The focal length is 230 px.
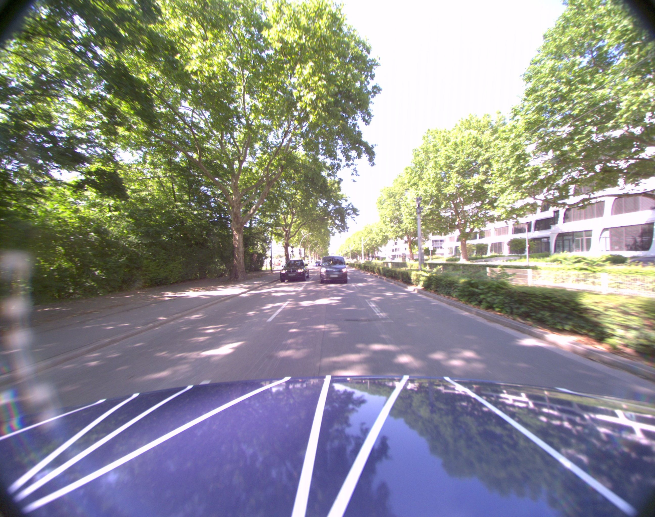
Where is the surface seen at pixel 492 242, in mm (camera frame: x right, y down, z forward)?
(41637, -4577, 58567)

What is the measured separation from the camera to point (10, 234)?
7.32 m

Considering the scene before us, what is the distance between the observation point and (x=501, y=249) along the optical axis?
5564 cm

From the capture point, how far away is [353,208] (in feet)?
126

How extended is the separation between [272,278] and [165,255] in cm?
844

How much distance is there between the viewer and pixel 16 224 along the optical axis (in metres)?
7.77

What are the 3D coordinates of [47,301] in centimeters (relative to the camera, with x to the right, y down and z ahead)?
(-1058, 152, 866)

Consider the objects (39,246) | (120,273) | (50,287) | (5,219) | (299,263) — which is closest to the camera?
(5,219)

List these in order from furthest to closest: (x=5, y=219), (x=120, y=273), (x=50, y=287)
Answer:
(x=120, y=273)
(x=50, y=287)
(x=5, y=219)

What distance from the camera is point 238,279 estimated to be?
1769 cm

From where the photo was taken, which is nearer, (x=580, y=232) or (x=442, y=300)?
(x=442, y=300)

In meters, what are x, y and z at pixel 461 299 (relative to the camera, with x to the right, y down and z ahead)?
(4.46, 1.30, 7.75)

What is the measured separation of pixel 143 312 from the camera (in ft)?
26.0

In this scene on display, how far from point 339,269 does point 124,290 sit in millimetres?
11911

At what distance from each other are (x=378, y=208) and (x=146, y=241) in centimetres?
5987

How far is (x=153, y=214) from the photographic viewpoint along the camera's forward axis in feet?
49.7

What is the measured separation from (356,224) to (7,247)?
3599 cm

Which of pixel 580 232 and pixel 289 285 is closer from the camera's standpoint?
pixel 289 285

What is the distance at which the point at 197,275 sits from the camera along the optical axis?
1913 cm

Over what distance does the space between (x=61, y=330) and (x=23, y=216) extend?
5371mm

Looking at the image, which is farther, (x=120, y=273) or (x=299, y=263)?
(x=299, y=263)

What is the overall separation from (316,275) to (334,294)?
47.1ft

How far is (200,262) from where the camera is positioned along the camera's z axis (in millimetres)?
17908
